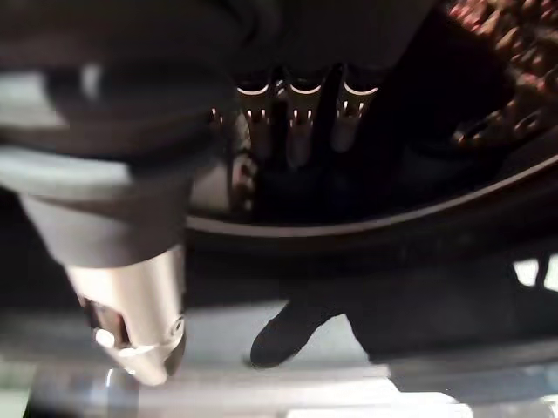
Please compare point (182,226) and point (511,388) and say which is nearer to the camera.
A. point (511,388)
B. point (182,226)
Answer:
B
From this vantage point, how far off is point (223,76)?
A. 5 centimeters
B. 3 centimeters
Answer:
A
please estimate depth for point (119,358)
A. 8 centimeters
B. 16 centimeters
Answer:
A
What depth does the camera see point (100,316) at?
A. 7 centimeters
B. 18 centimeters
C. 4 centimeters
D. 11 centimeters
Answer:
A
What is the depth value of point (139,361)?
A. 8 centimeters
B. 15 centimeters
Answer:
A
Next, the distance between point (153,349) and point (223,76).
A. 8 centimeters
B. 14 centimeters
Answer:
A
